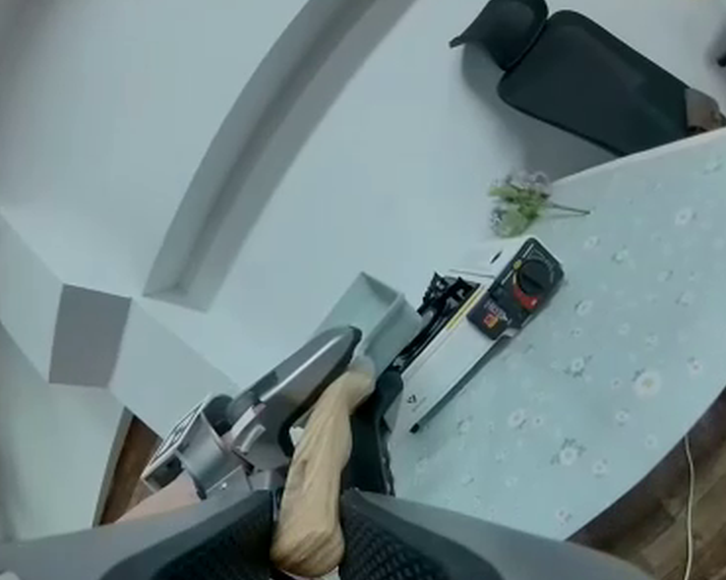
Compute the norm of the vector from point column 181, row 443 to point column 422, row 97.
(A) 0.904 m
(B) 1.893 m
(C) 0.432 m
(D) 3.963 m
A

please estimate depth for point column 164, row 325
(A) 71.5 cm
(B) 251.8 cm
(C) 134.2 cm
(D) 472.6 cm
A

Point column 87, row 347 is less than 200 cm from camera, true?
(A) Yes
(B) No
A

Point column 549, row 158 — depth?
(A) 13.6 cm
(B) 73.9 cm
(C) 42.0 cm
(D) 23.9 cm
B

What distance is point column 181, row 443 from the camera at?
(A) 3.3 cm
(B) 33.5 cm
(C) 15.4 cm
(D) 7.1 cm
C

